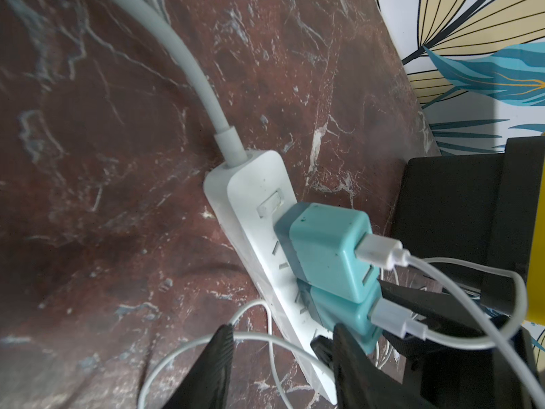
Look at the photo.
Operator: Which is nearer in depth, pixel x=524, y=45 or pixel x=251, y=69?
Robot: pixel x=251, y=69
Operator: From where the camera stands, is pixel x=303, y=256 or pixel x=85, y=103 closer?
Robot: pixel x=85, y=103
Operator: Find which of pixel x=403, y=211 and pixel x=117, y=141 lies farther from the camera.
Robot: pixel x=403, y=211
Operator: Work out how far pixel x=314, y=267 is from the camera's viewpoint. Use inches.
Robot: 4.7
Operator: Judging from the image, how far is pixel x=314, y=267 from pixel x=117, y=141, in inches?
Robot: 4.2
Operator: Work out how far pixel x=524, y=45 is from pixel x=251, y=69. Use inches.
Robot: 13.5
